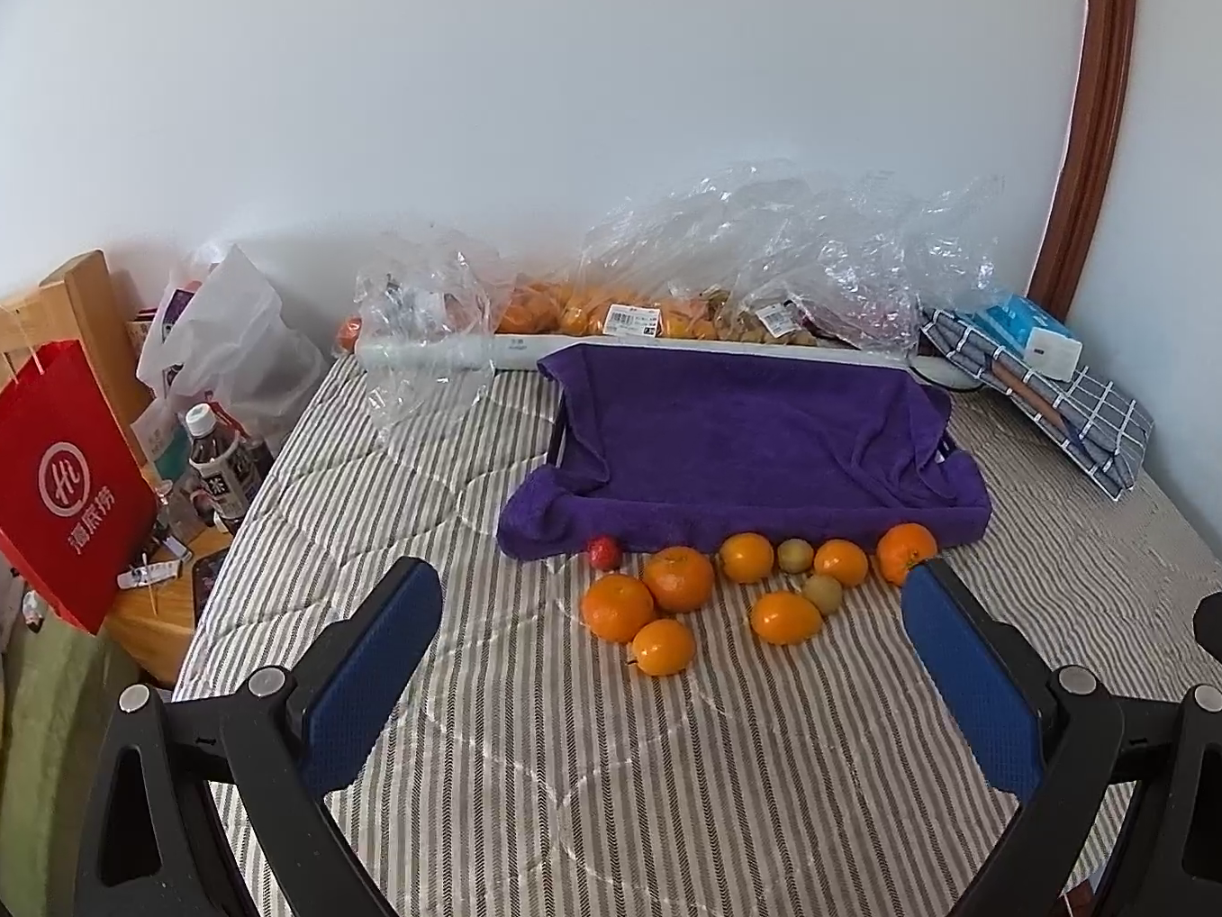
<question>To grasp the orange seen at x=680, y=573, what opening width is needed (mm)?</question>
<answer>39 millimetres</answer>
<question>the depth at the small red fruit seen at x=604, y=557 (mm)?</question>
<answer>334 millimetres</answer>
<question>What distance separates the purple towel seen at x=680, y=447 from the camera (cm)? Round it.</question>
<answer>45 centimetres</answer>
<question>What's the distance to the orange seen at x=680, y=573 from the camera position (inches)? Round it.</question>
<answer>12 inches</answer>
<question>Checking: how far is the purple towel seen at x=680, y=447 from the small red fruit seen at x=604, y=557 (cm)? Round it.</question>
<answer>14 centimetres</answer>
